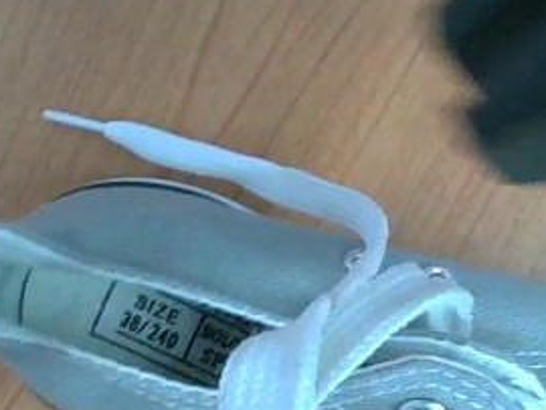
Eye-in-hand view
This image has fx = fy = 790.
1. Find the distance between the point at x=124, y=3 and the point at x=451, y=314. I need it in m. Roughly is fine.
~0.13 m
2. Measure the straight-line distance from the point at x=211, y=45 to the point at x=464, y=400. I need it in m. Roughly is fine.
~0.12 m
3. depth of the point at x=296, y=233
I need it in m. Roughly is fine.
~0.18 m
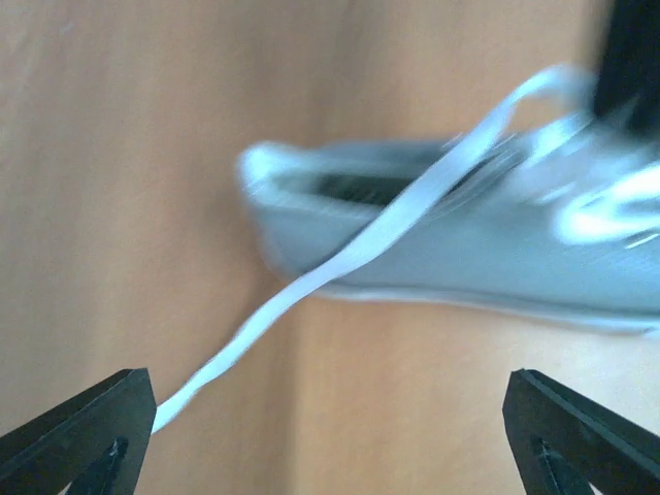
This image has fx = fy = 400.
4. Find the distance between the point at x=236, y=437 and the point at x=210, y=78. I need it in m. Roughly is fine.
~0.19 m
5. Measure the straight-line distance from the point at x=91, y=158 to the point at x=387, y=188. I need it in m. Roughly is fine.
~0.17 m
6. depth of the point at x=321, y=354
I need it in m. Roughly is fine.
~0.19 m
